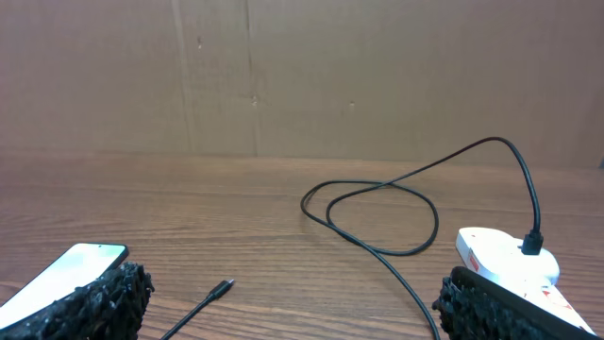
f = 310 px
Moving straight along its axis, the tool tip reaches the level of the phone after 21.1 centimetres.
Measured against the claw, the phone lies left.
